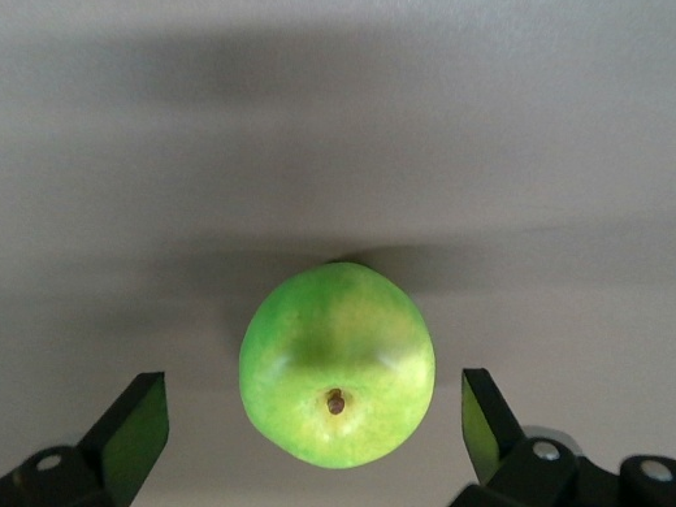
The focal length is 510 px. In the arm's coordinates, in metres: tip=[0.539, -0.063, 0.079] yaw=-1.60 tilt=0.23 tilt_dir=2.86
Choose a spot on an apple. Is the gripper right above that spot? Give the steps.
Apple: at (336, 364)
Going straight down, the gripper lands at: (320, 339)
Offset right in the image ≈ 0.006 m
Offset up in the image ≈ -0.008 m
Image right, in the arm's axes = (cos(yaw), sin(yaw)) = (cos(-1.60), sin(-1.60)) = (-0.029, -1.000)
Image up, in the arm's axes = (-sin(yaw), cos(yaw)) = (1.000, -0.029)
Move = offset right * image right + offset up * image up = 0.006 * (-0.029, -1.000) + (-0.008) * (1.000, -0.029) = (-0.008, -0.006) m
Goal = tip + move = (0.539, -0.063) + (-0.008, -0.006) = (0.531, -0.069) m
Distance to move = sqrt((-0.008)^2 + (-0.006)^2) = 0.010 m
Lined up (within 0.02 m)? 0.010 < 0.02, so yes
